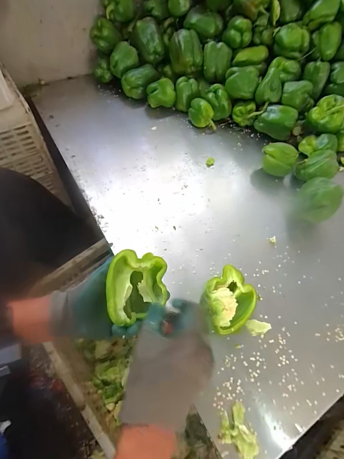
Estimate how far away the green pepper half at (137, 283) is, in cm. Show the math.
Endpoints: (128, 249), (128, 326)
Physical size ≈ 12.3 cm
Apparent size = 326 - 249 = 77 px
Focal length ≈ 250 px
Distance = focal length · physical size / apparent size = 250 · 12.3 / 77 = 39.9 cm
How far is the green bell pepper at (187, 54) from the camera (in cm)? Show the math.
Endpoints: (185, 28), (185, 75)
Physical size ≈ 15.0 cm
Apparent size = 75 - 28 = 47 px
Distance = focal length · physical size / apparent size = 250 · 15.0 / 47 = 79.8 cm
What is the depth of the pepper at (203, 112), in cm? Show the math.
Endpoints: (200, 97), (200, 128)
Physical size ≈ 9.4 cm
Apparent size = 128 - 97 = 31 px
Distance = focal length · physical size / apparent size = 250 · 9.4 / 31 = 75.8 cm
